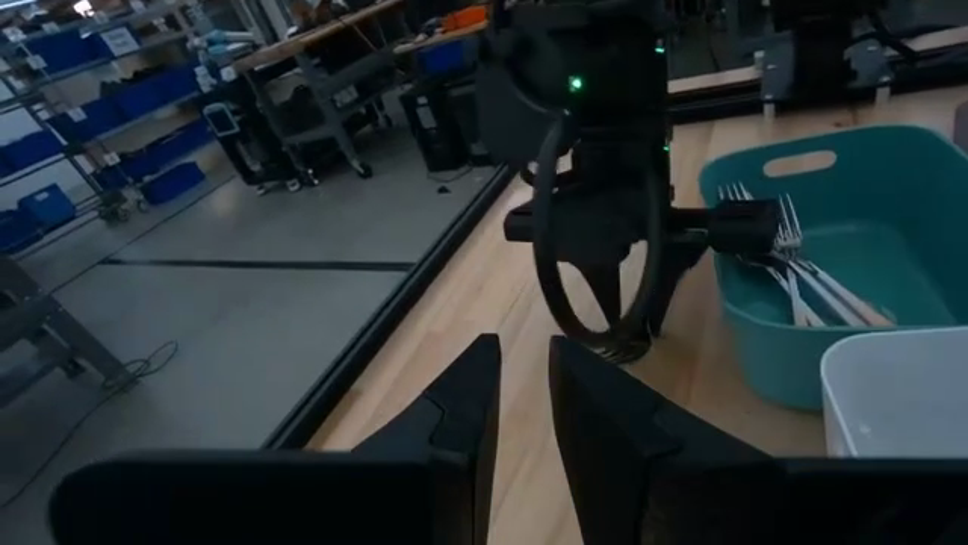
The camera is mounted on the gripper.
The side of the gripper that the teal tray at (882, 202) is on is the right.
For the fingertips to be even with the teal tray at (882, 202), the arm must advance 0.275 metres.
